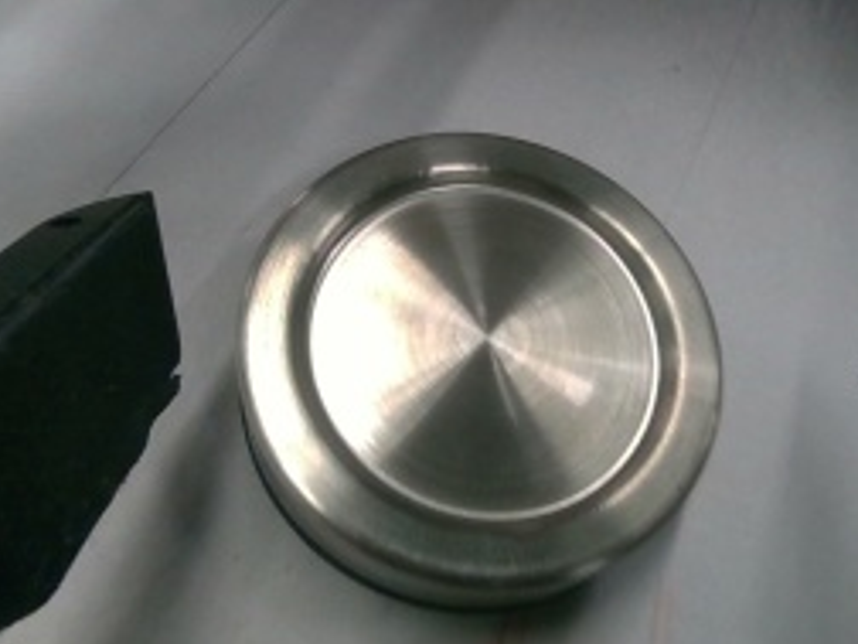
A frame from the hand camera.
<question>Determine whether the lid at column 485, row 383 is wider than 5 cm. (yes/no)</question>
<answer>yes</answer>
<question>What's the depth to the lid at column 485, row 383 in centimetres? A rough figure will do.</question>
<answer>11 cm</answer>
